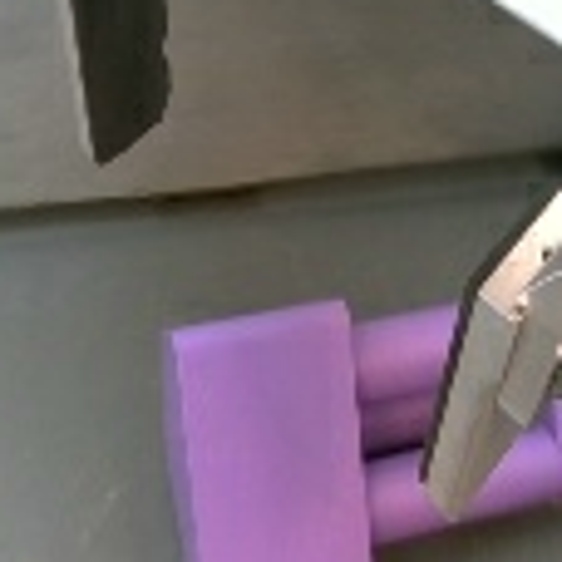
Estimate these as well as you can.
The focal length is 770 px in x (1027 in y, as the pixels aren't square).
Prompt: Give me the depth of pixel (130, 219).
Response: approximately 27.4cm

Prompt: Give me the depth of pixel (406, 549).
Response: approximately 20.6cm

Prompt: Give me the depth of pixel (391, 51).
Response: approximately 28.1cm

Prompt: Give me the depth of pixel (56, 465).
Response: approximately 21.4cm

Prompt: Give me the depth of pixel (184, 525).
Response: approximately 18.9cm

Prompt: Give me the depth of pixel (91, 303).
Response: approximately 25.1cm

